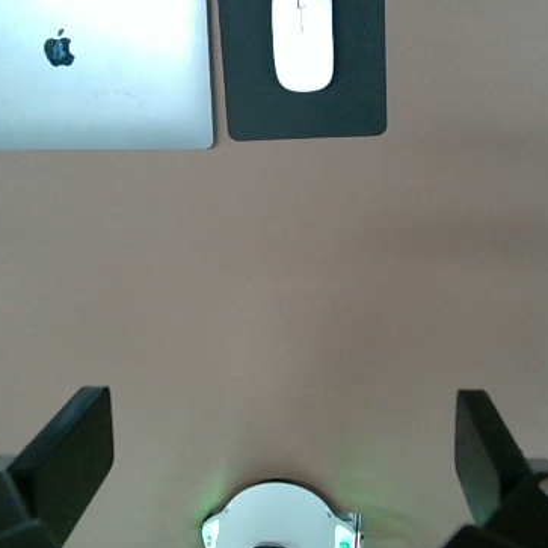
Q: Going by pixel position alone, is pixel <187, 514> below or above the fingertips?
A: below
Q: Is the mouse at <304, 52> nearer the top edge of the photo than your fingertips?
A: yes
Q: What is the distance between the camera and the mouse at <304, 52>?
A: 56.3 cm
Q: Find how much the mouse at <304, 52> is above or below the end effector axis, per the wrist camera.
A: up 16.7 cm
